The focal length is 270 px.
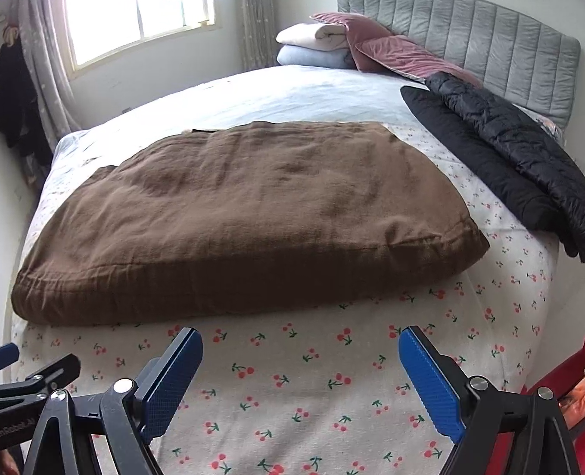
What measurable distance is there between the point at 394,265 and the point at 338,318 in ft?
0.22

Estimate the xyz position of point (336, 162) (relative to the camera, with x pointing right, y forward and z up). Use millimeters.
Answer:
(59, 347, 103)

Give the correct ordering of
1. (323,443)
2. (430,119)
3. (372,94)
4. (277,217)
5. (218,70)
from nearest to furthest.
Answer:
(323,443) → (277,217) → (430,119) → (372,94) → (218,70)

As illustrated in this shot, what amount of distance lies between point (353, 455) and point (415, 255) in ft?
0.56

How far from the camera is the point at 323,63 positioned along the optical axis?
1390 millimetres

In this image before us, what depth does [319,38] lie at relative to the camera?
1.24 meters

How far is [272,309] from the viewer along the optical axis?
229mm

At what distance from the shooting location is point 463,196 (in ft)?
1.20

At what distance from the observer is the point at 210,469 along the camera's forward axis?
130 millimetres

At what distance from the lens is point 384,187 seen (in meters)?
0.30

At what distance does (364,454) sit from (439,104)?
764mm

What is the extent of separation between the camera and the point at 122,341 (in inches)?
8.05

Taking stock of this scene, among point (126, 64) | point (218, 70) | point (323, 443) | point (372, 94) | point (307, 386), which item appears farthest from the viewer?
point (218, 70)

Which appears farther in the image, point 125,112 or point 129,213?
point 125,112

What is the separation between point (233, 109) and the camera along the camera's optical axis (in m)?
0.77

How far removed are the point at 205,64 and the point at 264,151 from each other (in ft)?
8.07

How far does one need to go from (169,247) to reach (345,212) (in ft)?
0.54

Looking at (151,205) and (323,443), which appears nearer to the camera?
(323,443)

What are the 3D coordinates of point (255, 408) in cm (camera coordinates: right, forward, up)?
(-2.9, 16.9, -12.8)

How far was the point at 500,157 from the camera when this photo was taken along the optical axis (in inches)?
15.36

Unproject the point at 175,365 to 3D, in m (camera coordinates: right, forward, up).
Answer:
(-0.044, 0.083, -0.046)

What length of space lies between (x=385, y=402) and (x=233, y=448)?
0.395ft

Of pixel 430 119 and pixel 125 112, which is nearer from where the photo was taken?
pixel 430 119
